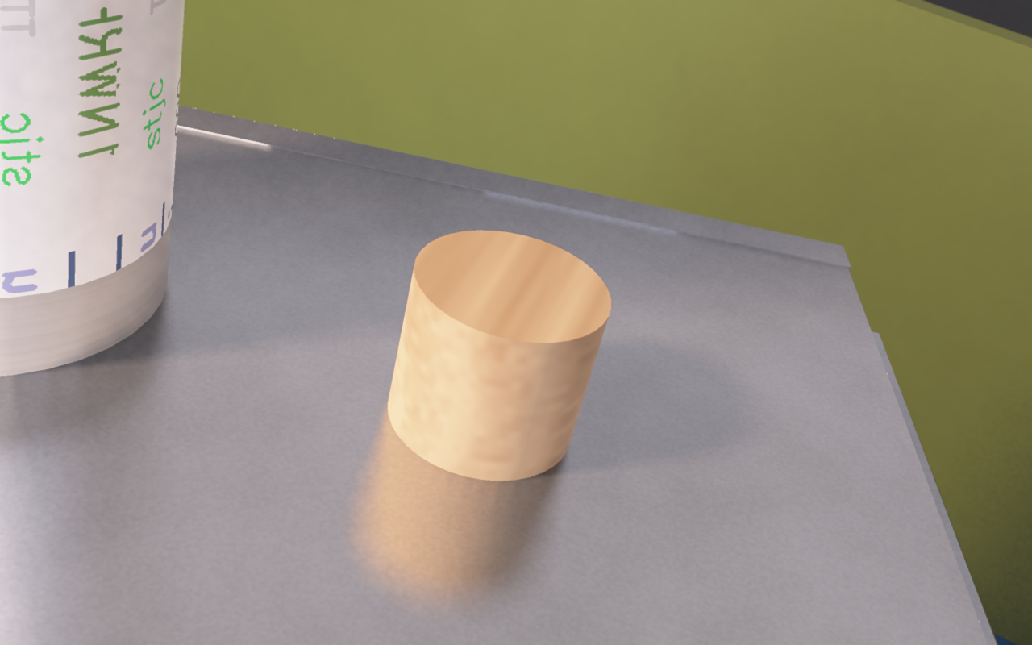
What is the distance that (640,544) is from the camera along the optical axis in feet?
0.615

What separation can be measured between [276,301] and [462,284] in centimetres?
5.0

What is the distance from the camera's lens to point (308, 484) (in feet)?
0.601

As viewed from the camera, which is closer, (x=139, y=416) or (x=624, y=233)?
(x=139, y=416)

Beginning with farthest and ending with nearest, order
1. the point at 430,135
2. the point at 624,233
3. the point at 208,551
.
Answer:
the point at 430,135
the point at 624,233
the point at 208,551

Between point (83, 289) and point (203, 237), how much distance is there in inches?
1.86

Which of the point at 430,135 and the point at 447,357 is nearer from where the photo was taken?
the point at 447,357

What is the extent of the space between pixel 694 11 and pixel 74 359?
594 millimetres

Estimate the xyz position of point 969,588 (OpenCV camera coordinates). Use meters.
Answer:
(0.082, 0.048, 0.214)

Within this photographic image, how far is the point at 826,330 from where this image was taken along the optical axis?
0.838 feet

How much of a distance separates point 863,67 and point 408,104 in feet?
1.046

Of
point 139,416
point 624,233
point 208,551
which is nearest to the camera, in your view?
point 208,551

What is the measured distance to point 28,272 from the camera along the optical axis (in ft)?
0.591

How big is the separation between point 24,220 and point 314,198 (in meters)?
0.086

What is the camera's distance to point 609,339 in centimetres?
23.4

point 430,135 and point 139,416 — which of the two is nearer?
point 139,416

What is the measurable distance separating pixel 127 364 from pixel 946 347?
63.9cm

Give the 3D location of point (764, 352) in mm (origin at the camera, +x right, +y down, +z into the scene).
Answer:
(51, 6, 243)

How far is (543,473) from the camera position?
7.75 inches

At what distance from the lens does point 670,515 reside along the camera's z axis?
0.639 feet

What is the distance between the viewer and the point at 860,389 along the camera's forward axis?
9.40 inches

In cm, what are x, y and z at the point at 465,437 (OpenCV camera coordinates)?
(-0.8, 1.8, 18.8)

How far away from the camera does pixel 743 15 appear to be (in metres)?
0.713
